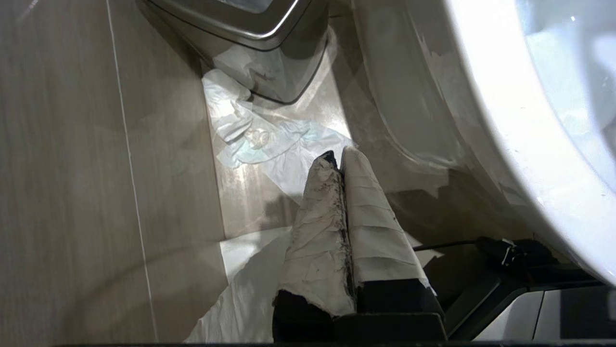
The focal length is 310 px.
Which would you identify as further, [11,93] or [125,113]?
[125,113]

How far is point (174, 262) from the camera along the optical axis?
44.0 centimetres

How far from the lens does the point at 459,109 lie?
0.819 ft

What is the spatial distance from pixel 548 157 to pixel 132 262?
1.338ft

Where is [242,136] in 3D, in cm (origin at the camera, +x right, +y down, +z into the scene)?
(-13.7, -8.8, 63.5)

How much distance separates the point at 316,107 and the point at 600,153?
0.46m

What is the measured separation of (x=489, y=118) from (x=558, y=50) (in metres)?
0.28

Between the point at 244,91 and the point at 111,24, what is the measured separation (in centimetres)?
27.2

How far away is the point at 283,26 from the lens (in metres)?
0.36

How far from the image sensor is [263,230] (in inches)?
25.05

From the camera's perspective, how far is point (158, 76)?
18.88 inches

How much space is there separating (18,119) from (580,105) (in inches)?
22.45

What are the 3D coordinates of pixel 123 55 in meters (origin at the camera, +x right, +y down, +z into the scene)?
(-0.241, -0.160, 0.398)

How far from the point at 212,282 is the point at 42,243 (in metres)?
0.34

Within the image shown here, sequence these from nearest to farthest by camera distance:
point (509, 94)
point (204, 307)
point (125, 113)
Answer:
point (509, 94)
point (125, 113)
point (204, 307)

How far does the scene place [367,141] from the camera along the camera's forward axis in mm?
646

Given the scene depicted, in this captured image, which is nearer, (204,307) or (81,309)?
(81,309)

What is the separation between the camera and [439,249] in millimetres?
607

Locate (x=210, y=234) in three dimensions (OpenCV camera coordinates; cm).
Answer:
(-18.4, 10.1, 57.3)

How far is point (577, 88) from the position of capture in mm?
379

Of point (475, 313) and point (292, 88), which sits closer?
point (475, 313)

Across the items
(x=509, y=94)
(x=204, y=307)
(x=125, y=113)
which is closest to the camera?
(x=509, y=94)

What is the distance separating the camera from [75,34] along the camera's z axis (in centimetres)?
31.7
